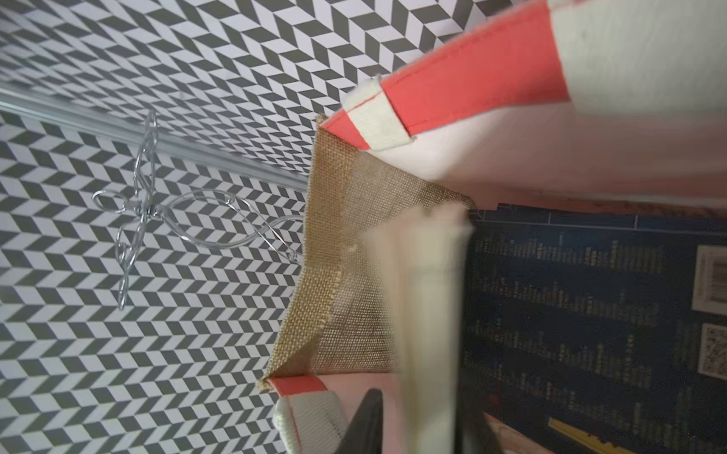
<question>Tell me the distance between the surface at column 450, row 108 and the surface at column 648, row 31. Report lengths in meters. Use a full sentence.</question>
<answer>A string stretched from the surface at column 450, row 108 to the surface at column 648, row 31 would measure 0.063 m.</answer>
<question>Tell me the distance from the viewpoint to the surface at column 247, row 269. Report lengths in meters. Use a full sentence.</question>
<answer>From the viewpoint of this photo, the surface at column 247, row 269 is 0.649 m away.</answer>
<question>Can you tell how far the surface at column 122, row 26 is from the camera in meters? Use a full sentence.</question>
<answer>From where the picture was taken, the surface at column 122, row 26 is about 0.349 m away.</answer>
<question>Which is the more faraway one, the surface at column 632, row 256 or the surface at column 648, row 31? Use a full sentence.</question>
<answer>Of the surface at column 632, row 256 and the surface at column 648, row 31, the camera is farther from the surface at column 632, row 256.</answer>
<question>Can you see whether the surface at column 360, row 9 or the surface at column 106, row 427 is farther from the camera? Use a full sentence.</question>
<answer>Of the two, the surface at column 360, row 9 and the surface at column 106, row 427, the farther is the surface at column 106, row 427.</answer>
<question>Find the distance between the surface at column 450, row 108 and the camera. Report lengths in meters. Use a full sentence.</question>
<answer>Judging by eye, the surface at column 450, row 108 is 0.116 m from the camera.</answer>
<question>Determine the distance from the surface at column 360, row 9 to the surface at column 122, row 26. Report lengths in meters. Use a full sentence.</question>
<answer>In the real scene, the surface at column 360, row 9 and the surface at column 122, row 26 are separated by 0.265 m, point to point.</answer>
